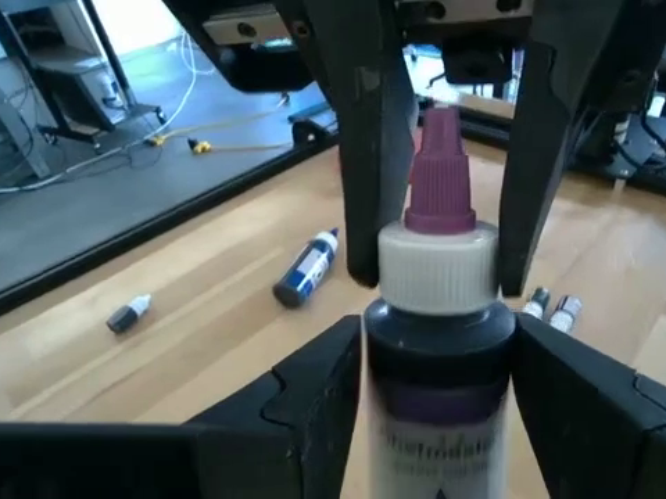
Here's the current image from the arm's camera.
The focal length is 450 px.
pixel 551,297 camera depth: 42 centimetres
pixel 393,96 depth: 12 centimetres
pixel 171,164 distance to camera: 299 centimetres
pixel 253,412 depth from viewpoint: 6 centimetres
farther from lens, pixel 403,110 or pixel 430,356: pixel 403,110
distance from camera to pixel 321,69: 14 centimetres
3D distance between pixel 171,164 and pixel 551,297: 292 centimetres
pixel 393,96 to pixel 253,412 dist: 9 centimetres
